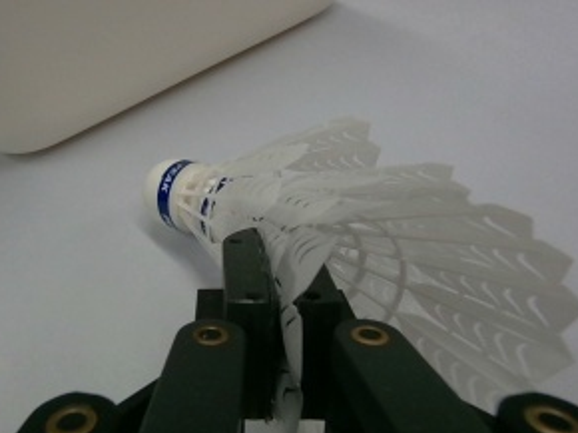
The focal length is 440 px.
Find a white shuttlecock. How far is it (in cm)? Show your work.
Position in the image: (435, 260)
Opposite edges: (170, 162), (558, 370)
Size in the image = √((558 − 170)² + (370 − 162)²) = 440 px
Actual size ≈ 13.2 cm
Depth = focal length × actual size / size in the image = 440 × 13.2 / 440 = 13.2 cm
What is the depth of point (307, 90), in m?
0.226
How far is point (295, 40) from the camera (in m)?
0.261
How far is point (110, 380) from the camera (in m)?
0.133
